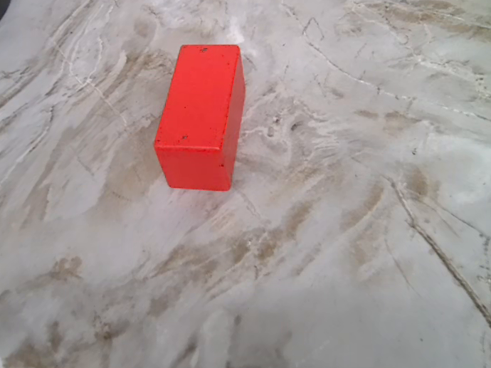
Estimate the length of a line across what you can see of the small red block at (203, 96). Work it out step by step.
Physical span ≈ 6.2 cm
Opposite edges: (189, 188), (211, 45)
Apparent span = √((211 - 189)² + (188 - 45)²) = 145 px
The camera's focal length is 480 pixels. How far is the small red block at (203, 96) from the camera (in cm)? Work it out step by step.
Depth = focal length × physical span / apparent span = 480 × 6.2 / 145 = 20.5 cm
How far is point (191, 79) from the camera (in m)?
0.210
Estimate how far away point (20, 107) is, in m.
0.257
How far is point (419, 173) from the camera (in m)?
0.200
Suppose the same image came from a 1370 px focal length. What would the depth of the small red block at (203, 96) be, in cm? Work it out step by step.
Depth = focal length × physical span / apparent span = 1370 × 6.2 / 145 = 58.6 cm
